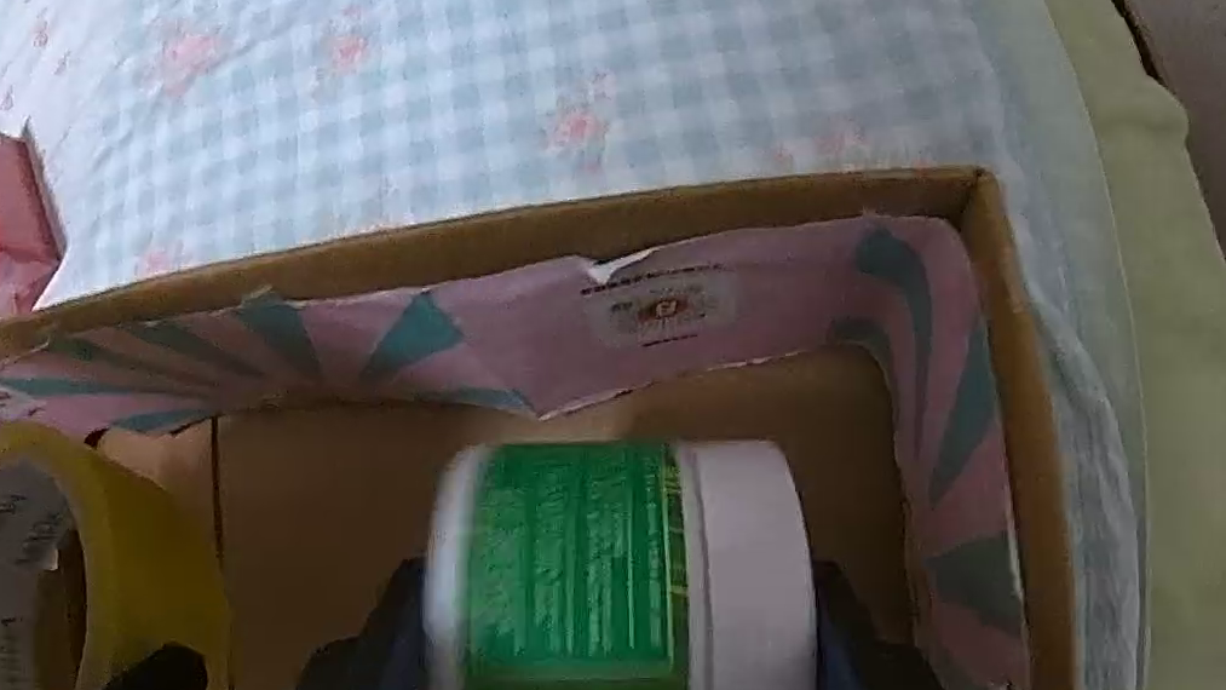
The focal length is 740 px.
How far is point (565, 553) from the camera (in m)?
0.102
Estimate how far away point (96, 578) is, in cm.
12.1
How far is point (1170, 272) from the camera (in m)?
0.191
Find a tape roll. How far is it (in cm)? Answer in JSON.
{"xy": [130, 569], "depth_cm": 12.5}
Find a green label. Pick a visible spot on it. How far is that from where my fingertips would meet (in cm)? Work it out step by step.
Where the fingertips would meet: pixel (616, 595), depth ≈ 12.9 cm
Green label: pixel (574, 569), depth ≈ 10.0 cm
Ahead = object depth − fingertip depth = 10.0 − 12.9 = -2.9 cm
Right of the fingertips ≈ -0.6 cm
Down from the fingertips ≈ -1.2 cm
Total distance = √(ahead² + right² + down²) = √((-2.9)² + (-0.6)² + (-1.2)²) = 3.2 cm
